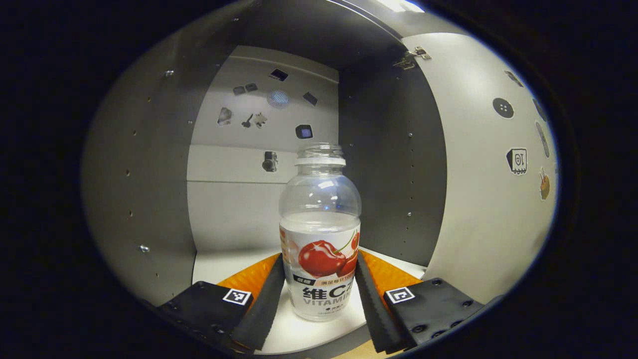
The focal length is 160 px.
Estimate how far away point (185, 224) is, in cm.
18.5
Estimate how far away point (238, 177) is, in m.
0.26
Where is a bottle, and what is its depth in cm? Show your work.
Location: (320, 200)
Endpoints: (279, 232), (359, 232)
Span in the image = 359 - 279 = 80 px
True span ≈ 5.4 cm
Distance from the camera = focal length · true span / span in the image = 160 · 5.4 / 80 = 10.8 cm
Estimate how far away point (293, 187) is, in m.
0.11
